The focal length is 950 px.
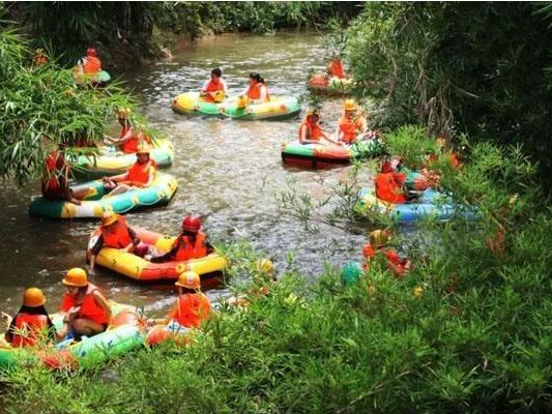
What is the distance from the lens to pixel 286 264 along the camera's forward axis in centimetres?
1099

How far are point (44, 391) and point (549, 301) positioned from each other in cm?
254

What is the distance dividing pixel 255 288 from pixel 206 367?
58 cm

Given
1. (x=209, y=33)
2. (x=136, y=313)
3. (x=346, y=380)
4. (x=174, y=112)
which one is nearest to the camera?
(x=346, y=380)

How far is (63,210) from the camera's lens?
1234cm

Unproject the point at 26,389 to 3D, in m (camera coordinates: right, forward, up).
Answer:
(-1.34, 5.05, -0.98)

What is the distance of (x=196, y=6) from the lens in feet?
85.6

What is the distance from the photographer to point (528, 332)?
4.61 m

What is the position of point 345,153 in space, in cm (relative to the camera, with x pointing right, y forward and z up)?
(106, 1450, 82)

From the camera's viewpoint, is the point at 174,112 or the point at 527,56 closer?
the point at 527,56

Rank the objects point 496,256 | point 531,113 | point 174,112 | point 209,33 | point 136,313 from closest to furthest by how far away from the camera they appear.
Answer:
point 496,256 → point 531,113 → point 136,313 → point 174,112 → point 209,33

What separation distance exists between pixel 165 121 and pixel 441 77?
1026 cm

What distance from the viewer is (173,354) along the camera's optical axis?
500cm

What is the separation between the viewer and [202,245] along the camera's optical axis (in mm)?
10448

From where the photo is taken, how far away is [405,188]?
33.5 feet

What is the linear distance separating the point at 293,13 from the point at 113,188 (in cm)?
378

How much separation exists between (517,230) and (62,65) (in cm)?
907

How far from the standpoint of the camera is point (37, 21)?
1295 cm

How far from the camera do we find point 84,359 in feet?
16.0

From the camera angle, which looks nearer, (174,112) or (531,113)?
(531,113)

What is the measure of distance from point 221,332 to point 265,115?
12.9 m

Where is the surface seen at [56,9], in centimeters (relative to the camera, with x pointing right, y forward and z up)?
(-292, 1255, 262)

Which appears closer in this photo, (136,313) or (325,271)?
(325,271)
